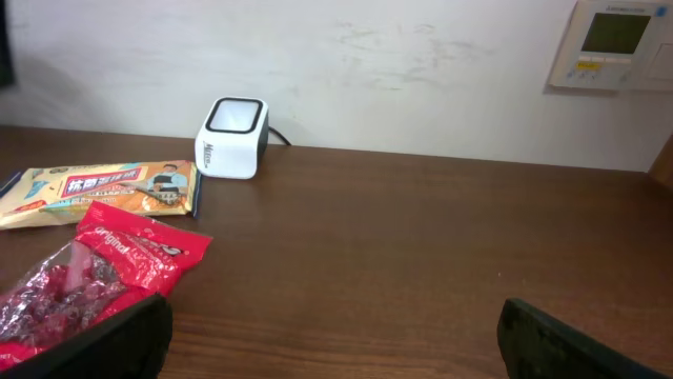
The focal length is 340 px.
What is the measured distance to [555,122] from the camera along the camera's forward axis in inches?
24.12

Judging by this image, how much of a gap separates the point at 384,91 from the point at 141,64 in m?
0.42

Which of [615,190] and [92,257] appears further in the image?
[615,190]

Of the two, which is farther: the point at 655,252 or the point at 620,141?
the point at 620,141

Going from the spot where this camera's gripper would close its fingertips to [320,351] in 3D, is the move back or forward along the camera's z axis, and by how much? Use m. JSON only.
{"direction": "forward", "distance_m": 0.175}

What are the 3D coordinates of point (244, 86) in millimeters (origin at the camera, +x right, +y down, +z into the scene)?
(-155, -177, 595)

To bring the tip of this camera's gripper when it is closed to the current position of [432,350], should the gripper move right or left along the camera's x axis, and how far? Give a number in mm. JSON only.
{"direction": "right", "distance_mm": 81}

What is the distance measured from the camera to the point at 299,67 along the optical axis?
578 millimetres

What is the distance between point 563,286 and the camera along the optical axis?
0.35 metres

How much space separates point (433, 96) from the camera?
596 mm

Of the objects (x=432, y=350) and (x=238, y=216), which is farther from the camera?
(x=238, y=216)

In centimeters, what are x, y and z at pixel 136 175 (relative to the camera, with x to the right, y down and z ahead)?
(-24.6, -1.6, 42.4)

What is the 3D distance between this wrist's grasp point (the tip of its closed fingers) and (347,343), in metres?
0.20

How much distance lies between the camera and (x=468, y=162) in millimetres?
619

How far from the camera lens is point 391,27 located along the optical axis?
0.54 m

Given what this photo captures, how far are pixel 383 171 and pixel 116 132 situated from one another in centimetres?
50.9

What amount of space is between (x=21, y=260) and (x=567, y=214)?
25.96 inches

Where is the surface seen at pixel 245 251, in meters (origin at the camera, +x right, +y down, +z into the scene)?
(-0.095, 0.068, 0.369)

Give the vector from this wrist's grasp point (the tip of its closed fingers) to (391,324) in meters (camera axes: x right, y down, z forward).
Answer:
(0.051, 0.084, 0.202)

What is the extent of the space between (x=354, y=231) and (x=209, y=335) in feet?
0.65

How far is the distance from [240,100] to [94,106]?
302mm

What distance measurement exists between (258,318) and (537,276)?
0.29 metres

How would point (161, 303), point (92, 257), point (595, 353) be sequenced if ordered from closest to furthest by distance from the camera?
point (595, 353), point (161, 303), point (92, 257)

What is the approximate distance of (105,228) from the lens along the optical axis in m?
0.30

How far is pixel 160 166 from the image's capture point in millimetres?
450

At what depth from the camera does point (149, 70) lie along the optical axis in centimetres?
58.6

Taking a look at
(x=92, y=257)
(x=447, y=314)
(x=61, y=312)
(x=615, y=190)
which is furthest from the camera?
(x=615, y=190)
